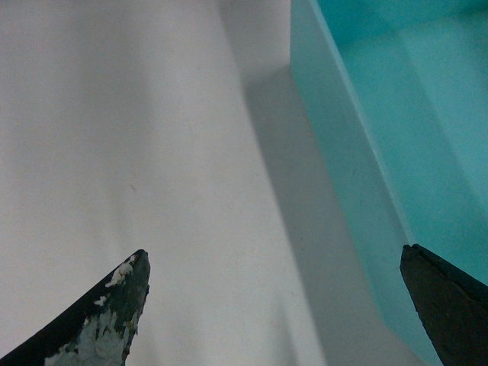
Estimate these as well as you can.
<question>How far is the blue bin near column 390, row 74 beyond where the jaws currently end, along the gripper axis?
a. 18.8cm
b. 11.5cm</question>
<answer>a</answer>
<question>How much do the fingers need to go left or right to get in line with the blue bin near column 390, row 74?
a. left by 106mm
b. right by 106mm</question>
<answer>b</answer>
